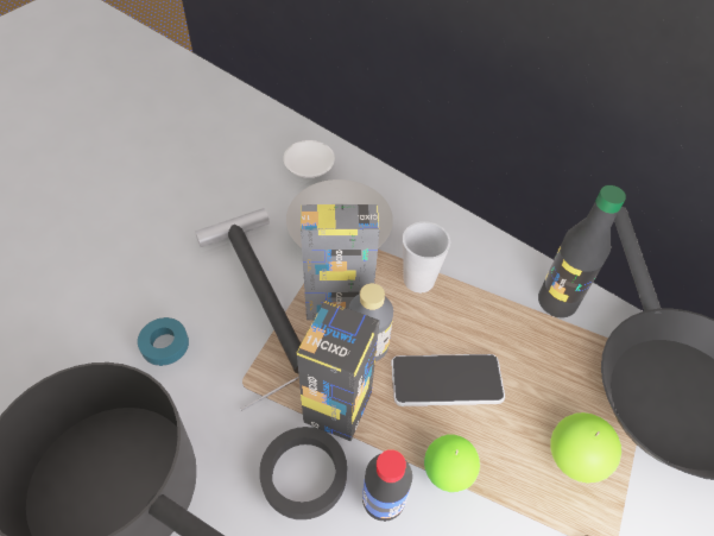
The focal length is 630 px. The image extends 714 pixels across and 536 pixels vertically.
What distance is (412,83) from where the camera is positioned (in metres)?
1.32

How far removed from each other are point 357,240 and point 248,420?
270 millimetres

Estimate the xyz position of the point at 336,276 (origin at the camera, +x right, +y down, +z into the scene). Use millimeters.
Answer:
(-26, 11, 806)

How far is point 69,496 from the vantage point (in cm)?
74.0

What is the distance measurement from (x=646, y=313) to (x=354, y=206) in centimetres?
44.2

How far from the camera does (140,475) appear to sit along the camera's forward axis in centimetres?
75.5

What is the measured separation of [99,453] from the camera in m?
0.77

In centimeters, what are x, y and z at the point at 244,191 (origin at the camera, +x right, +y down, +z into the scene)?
(-18.5, -12.5, 103.5)

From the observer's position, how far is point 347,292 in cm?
83.8

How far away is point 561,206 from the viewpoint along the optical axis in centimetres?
127.1

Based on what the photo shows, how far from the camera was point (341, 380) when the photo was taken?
66.2cm

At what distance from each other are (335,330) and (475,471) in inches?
9.39

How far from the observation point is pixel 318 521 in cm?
73.3

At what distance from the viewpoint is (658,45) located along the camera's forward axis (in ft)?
3.08

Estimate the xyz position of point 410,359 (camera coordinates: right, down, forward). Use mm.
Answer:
(73, 124, 849)
